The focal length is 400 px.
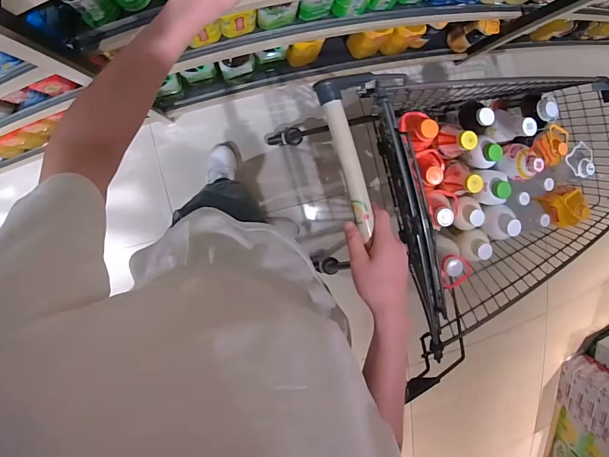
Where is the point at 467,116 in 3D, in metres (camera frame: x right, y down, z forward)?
(0.382, -0.253, 0.850)

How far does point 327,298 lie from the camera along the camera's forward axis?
1.961 feet

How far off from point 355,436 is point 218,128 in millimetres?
1278

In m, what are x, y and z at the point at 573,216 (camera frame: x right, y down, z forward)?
(0.647, -0.026, 0.800)

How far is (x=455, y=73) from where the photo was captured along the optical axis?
142.1 centimetres

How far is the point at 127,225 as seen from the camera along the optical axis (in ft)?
4.756

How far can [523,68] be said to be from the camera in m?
1.470

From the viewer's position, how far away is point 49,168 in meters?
0.316

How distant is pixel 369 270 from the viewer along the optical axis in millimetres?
514

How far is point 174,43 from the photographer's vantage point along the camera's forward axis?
15.22 inches

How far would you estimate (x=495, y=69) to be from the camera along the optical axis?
1453 millimetres

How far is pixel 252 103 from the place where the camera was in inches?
54.66

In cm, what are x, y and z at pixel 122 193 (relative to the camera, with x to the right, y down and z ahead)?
(-67.4, -13.1, 138.7)

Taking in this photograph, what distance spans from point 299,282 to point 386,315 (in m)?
0.125
